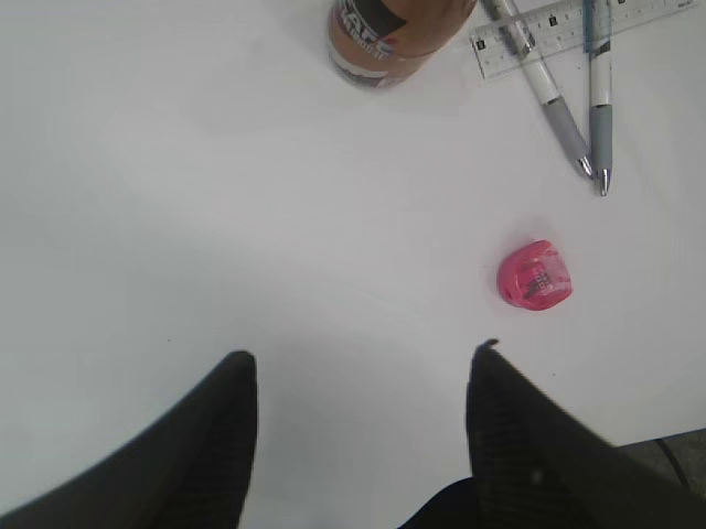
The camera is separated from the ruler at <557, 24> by 0.33 metres.
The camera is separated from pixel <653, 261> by 0.36 metres.
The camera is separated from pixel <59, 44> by 0.28 metres.
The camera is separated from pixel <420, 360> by 0.33 metres.
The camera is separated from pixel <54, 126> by 0.28 metres.
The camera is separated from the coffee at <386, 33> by 0.24 metres.
